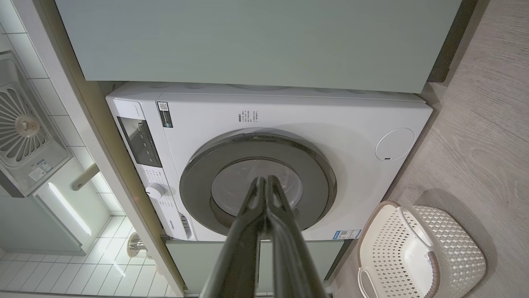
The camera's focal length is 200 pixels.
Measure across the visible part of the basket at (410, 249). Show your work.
Real size ≈ 30.6 cm
Endpoints: (357, 249), (479, 249)
Size in the image = 479 - 357 = 122 px
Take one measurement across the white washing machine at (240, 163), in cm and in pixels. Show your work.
Real size ≈ 82.5 cm
Endpoints: (132, 159), (399, 169)
Size in the image = √((399 - 132)² + (169 - 159)²) = 267 px
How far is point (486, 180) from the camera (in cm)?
40.3
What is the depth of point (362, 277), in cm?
60.0
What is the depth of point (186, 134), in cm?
51.5
